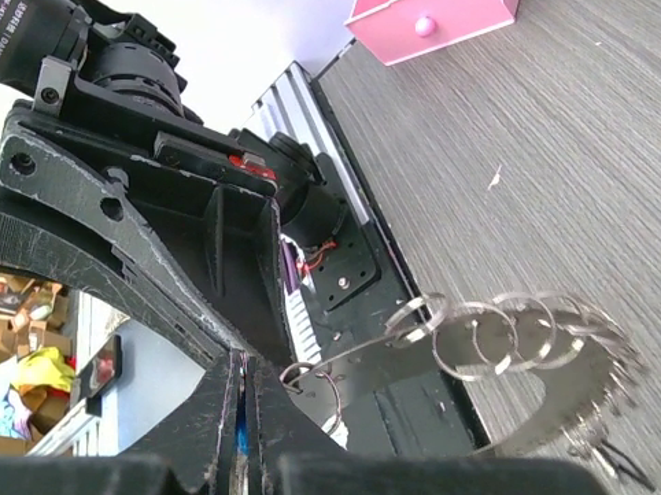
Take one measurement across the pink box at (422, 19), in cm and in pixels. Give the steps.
True size ≈ 15.6 cm
Opposite edges: (349, 19), (513, 19)
Size in the image = 513 - 349 = 164 px
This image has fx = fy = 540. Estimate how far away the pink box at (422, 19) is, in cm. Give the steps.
Distance from the camera = focal length · true size / size in the image = 540 · 15.6 / 164 = 51.4 cm
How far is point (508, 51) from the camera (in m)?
0.483
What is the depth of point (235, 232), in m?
0.211
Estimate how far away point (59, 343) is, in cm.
311.2
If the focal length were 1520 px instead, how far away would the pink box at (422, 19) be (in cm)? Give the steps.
Distance from the camera = focal length · true size / size in the image = 1520 · 15.6 / 164 = 144.6 cm
